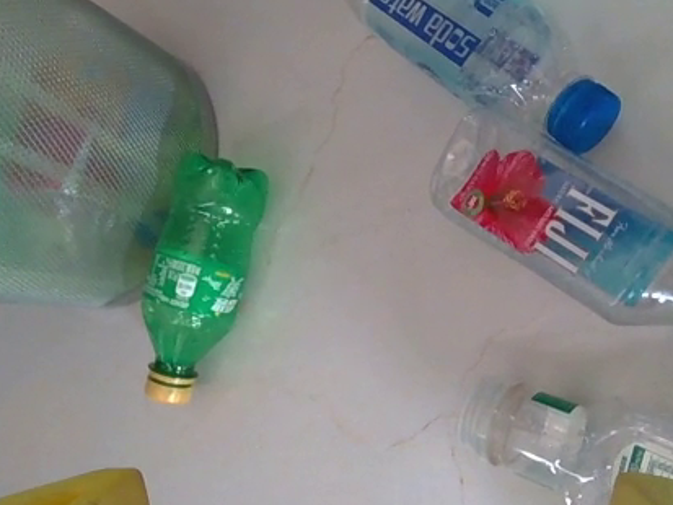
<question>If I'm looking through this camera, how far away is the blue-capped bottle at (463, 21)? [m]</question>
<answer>Its depth is about 0.314 m.</answer>
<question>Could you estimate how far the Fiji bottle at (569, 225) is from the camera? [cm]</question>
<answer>Maybe 27.3 cm.</answer>
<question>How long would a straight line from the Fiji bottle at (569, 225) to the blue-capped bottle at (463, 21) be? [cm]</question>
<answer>11.6 cm</answer>
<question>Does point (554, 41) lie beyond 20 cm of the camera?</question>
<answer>Yes</answer>
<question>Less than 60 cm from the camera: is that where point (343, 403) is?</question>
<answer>Yes</answer>
